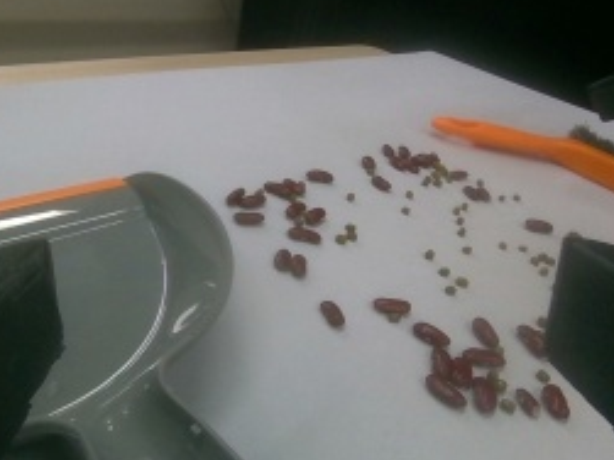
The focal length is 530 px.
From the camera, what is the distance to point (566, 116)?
580mm

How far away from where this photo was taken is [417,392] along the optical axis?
0.663ft

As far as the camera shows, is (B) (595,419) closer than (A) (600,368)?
No

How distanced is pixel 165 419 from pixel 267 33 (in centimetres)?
157.4

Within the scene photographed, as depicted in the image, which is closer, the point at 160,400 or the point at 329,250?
the point at 160,400

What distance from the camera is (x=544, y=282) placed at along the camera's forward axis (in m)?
0.288

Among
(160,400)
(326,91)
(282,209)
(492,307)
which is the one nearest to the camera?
(160,400)

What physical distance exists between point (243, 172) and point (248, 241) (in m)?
0.073

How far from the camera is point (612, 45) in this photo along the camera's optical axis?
2.863 feet

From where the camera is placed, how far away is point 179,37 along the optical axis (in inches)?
64.34

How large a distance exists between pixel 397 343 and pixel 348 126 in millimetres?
238

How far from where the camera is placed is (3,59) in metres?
1.315

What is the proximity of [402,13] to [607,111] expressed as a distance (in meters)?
0.947

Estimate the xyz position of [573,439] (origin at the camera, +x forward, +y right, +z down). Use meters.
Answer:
(0.201, 0.095, 0.075)

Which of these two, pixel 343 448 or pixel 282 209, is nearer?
pixel 343 448

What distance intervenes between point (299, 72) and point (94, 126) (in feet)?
0.806

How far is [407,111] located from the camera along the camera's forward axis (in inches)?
19.07

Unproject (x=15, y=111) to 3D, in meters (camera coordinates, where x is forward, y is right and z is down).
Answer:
(0.324, -0.189, -0.077)

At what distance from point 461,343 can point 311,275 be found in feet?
0.230

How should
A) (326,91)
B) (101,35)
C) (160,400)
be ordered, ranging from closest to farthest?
(160,400), (326,91), (101,35)

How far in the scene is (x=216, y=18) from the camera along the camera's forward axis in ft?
5.525

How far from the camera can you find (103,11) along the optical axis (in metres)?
1.434

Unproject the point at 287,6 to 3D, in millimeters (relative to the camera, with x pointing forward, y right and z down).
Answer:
(1502, -59, -636)
